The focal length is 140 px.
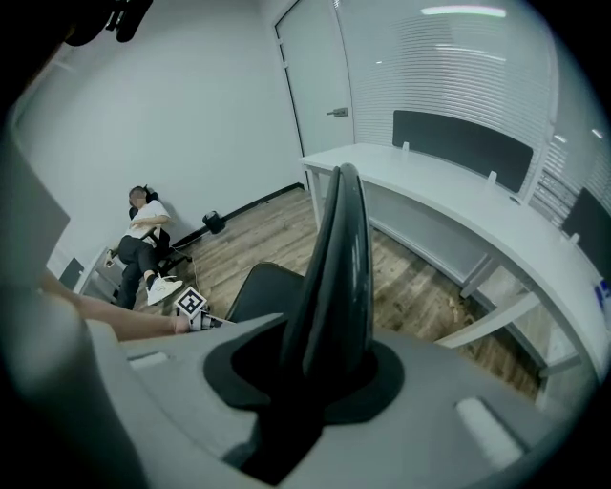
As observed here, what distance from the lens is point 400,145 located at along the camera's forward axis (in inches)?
28.45

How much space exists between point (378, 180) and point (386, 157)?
1.125 feet

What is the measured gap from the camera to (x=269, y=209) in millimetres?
1969

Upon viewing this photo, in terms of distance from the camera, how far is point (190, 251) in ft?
5.351

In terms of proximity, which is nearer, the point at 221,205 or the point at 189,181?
the point at 189,181

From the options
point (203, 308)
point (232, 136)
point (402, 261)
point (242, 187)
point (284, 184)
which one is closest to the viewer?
point (203, 308)

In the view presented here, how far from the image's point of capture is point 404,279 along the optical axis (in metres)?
0.943

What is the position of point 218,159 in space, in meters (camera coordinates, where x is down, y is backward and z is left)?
(-1.075, -1.449, 1.115)

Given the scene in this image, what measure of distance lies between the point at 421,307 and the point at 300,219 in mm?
1441

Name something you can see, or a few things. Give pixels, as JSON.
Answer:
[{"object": "person", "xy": [143, 239]}]

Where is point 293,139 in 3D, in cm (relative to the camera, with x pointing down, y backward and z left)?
(-147.7, -173.4, 20.6)

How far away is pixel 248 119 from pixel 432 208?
2067 mm

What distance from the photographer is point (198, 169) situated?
138.9 centimetres

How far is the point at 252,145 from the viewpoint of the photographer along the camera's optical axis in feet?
5.136

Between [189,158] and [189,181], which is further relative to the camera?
[189,181]

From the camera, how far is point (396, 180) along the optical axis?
433mm

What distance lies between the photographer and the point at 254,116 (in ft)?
4.455

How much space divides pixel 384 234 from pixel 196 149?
7.524ft
